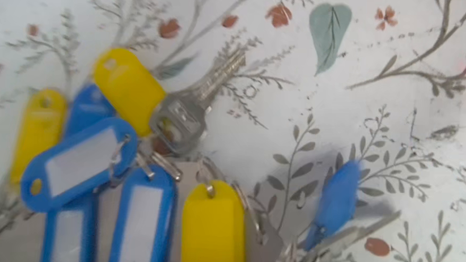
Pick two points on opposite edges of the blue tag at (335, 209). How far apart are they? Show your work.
Physical size ≈ 3.0 cm
Edges: (325, 238), (353, 160)
Size in the image = √((353 − 325)² + (238 − 160)²) = 83 px
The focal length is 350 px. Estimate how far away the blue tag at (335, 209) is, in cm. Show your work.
Distance from the camera = focal length × physical size / size in the image = 350 × 3.0 / 83 = 12.7 cm
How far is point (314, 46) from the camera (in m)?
0.165
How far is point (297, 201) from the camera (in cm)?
14.9
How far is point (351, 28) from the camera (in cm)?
16.4
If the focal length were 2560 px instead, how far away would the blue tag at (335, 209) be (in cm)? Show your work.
Distance from the camera = focal length × physical size / size in the image = 2560 × 3.0 / 83 = 92.5 cm
